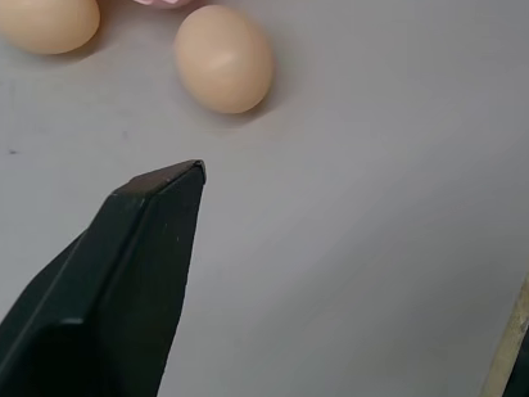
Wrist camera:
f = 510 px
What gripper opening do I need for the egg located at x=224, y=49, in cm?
4.4
